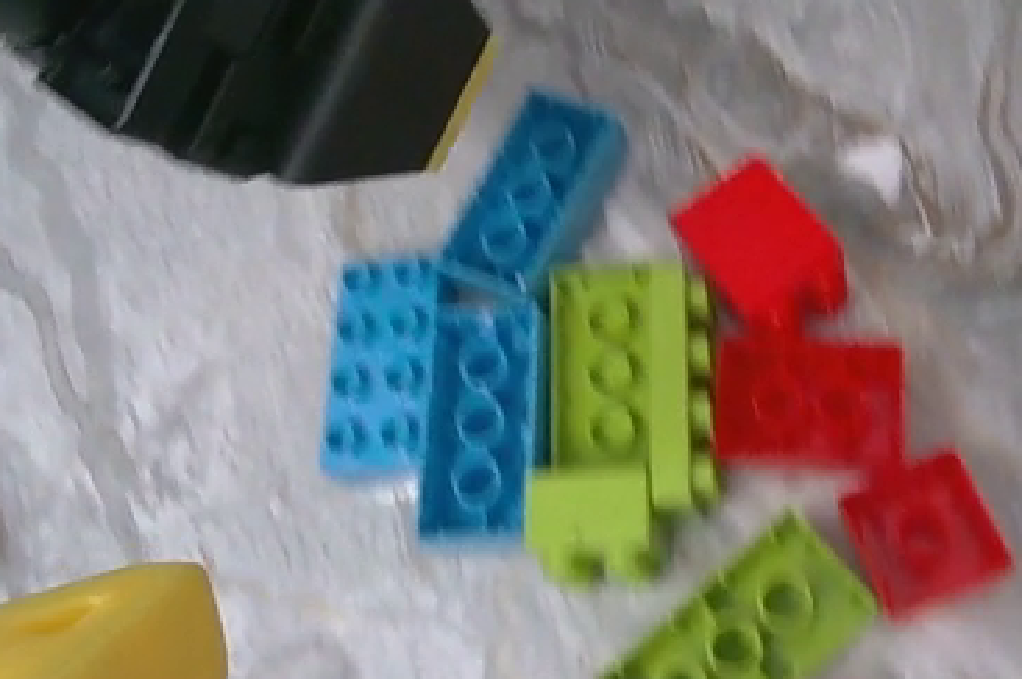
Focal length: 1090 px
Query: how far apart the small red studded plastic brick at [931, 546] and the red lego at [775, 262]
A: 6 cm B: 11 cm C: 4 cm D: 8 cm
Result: D
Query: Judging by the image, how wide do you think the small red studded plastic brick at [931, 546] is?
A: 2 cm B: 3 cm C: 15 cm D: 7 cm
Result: B
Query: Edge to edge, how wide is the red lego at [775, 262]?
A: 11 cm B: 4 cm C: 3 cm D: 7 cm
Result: B
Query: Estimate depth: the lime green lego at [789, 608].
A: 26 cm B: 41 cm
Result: A
